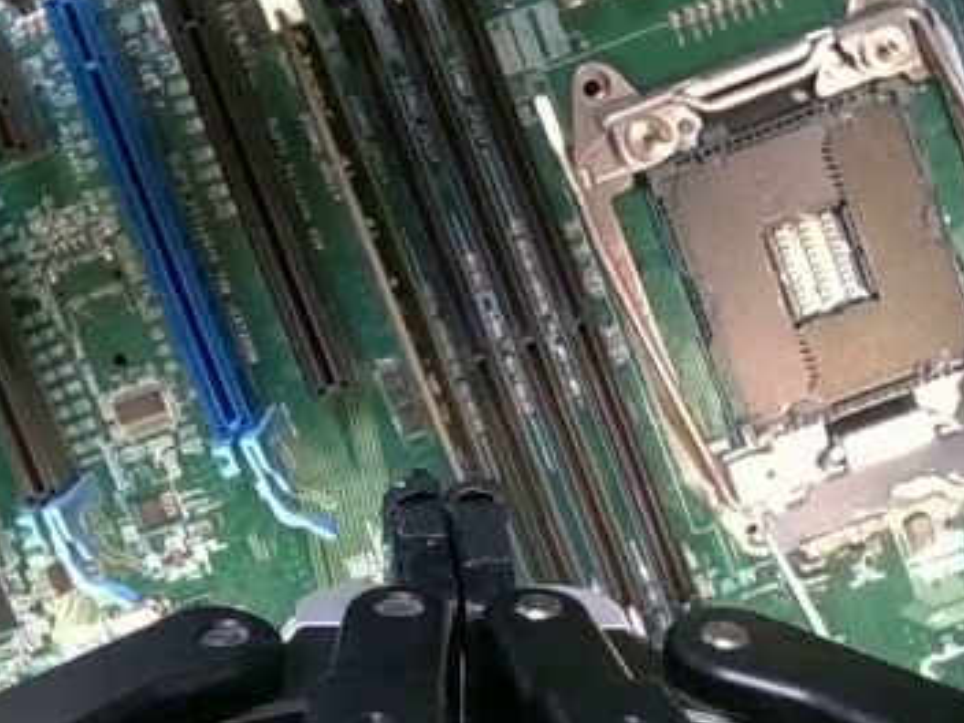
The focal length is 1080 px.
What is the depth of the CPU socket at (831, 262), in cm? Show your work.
Physical size ≈ 8.4 cm
Endpoints: (754, 55), (911, 476)
Apparent size = √((911 - 754)² + (476 - 55)²) = 449 px
Distance = focal length · physical size / apparent size = 1080 · 8.4 / 449 = 20.2 cm
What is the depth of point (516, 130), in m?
0.203
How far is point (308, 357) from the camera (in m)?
0.204
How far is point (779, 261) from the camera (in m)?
0.207
